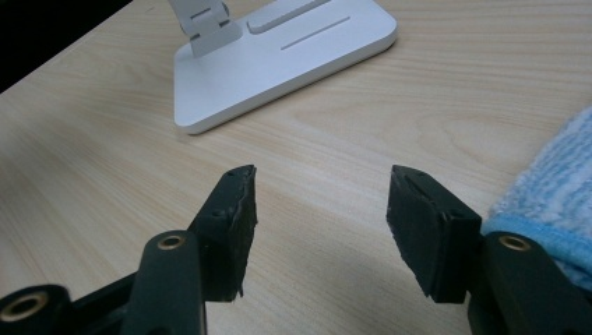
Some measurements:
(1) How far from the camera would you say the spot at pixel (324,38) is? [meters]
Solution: 0.220 m.
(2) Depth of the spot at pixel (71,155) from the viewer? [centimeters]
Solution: 26.2 cm.
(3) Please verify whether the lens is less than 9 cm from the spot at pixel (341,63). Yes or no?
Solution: No.
